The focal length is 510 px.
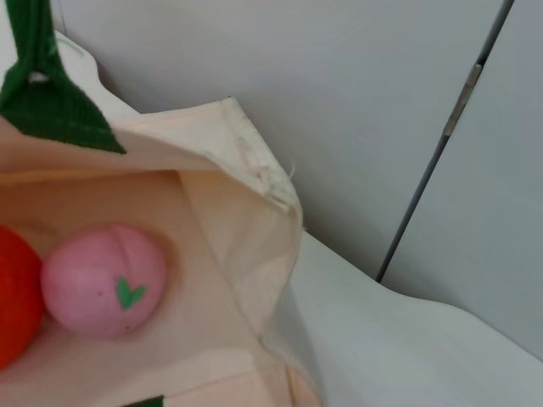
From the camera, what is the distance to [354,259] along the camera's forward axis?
0.395 metres

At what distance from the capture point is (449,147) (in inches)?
11.48

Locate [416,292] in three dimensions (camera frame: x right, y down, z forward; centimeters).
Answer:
(9.9, 6.2, 36.7)

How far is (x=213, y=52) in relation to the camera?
38.2 cm

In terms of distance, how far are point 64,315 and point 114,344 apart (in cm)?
4.0

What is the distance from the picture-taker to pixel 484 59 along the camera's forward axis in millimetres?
254

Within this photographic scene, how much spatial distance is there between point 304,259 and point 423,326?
0.288 ft

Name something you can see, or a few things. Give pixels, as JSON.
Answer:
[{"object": "orange", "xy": [13, 292]}, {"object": "peach", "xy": [104, 281]}]

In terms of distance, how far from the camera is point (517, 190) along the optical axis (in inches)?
10.95

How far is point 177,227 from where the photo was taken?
0.357 meters

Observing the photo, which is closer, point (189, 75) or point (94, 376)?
point (94, 376)

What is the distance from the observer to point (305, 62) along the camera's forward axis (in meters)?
0.328

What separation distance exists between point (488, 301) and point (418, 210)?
7.2cm

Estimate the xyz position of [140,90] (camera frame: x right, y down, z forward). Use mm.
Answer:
(-126, -105, 475)

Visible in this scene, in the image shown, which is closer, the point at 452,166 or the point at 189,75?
the point at 452,166

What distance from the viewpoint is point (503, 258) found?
0.305 metres

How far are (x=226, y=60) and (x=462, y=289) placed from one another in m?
0.230
